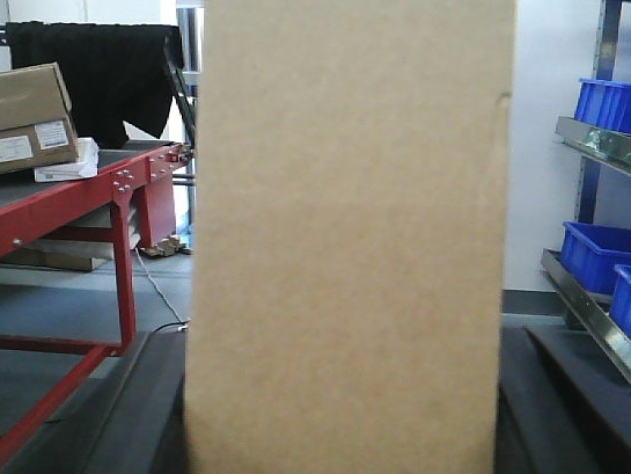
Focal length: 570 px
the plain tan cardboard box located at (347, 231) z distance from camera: 78 mm.
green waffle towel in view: No.
